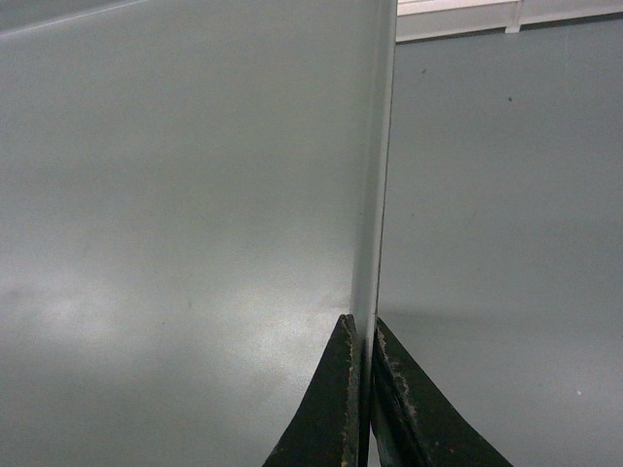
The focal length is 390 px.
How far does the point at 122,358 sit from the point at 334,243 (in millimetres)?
79

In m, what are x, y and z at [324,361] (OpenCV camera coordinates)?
(0.001, 0.025, 0.080)

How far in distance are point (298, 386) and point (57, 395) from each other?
0.087 m

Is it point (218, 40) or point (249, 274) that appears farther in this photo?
point (218, 40)

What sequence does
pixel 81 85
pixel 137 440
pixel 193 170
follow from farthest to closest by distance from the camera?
pixel 81 85 > pixel 193 170 > pixel 137 440

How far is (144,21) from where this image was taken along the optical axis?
0.643ft

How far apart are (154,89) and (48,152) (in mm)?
58

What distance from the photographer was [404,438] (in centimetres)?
6.5

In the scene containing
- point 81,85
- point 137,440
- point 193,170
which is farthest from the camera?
point 81,85

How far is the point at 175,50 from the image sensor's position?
18.2 centimetres

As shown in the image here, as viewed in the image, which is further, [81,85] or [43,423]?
[81,85]

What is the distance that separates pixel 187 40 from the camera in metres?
0.181

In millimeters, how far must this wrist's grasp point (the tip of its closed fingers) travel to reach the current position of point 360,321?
6

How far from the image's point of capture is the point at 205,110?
6.31 inches

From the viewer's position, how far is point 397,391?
0.235 ft

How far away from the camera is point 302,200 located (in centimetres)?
12.9

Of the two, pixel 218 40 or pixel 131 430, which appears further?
pixel 218 40

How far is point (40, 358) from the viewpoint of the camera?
140mm

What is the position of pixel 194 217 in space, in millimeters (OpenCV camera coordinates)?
(-44, -8, 137)

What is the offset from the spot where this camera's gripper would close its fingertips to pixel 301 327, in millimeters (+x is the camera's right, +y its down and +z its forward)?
(-14, 2, 9)

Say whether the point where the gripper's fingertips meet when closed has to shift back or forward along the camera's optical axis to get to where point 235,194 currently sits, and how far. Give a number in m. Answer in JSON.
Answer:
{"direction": "forward", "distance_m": 0.035}

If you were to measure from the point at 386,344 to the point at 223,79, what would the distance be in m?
0.134

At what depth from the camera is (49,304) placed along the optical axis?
0.479 ft

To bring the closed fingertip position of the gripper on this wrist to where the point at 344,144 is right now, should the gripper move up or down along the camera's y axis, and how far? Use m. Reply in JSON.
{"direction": "up", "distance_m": 0.056}

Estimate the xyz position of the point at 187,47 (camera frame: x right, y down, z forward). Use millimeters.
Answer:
(-61, -90, 180)

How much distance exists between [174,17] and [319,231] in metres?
0.144

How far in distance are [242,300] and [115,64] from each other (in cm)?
15.1
